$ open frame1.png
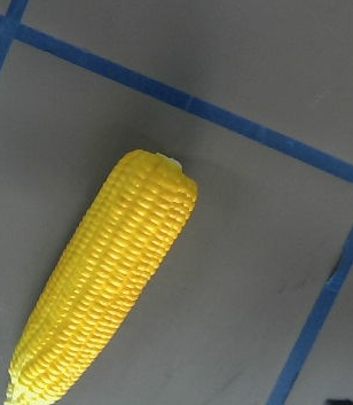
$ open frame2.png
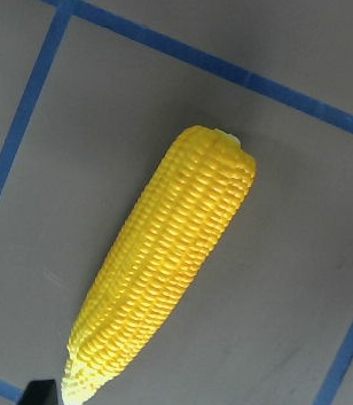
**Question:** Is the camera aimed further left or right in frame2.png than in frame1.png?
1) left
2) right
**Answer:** 1

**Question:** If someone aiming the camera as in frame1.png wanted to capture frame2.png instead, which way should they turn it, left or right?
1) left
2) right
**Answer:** 1

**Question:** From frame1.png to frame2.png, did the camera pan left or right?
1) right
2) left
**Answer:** 2

